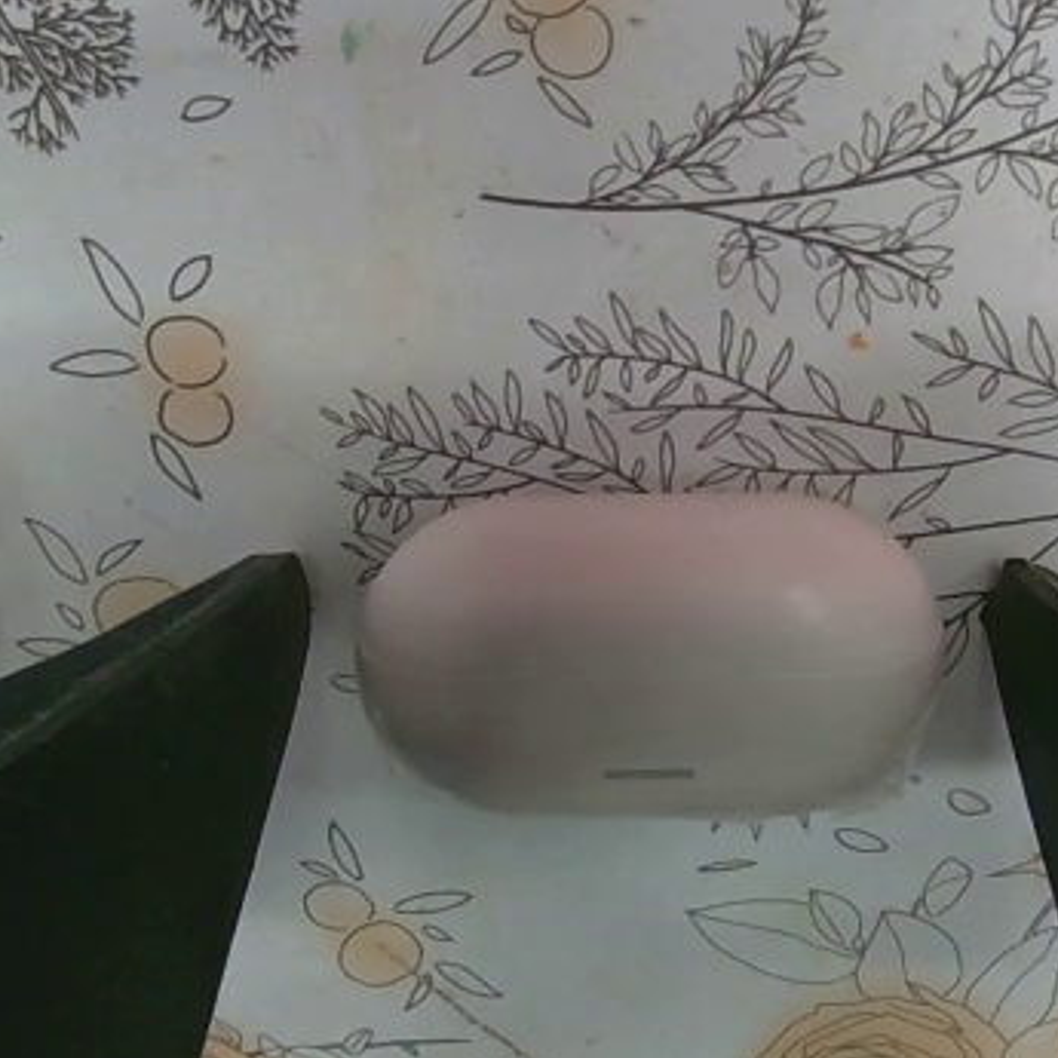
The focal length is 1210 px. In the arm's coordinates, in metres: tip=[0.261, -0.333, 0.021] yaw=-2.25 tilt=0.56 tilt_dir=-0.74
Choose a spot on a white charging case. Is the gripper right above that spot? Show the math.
White charging case: at (706, 657)
Spot straight below the gripper: (648, 591)
Error right in the picture: about 0.005 m
Error up in the picture: about 0.003 m
Picture right, in the arm's axes = (cos(yaw), sin(yaw)) = (cos(-2.25), sin(-2.25)) = (-0.628, -0.778)
Picture up, in the arm's axes = (-sin(yaw), cos(yaw)) = (0.778, -0.628)
Move = error right * picture right + error up * picture up = 0.005 * (-0.628, -0.778) + 0.003 * (0.778, -0.628) = (-0.001, -0.006) m
Goal = tip + move = (0.261, -0.333) + (-0.001, -0.006) = (0.260, -0.339) m
Length of the move = sqrt((-0.001)^2 + (-0.006)^2) = 0.006 m
Lined up (within 0.02 m)? 0.006 < 0.02, so yes
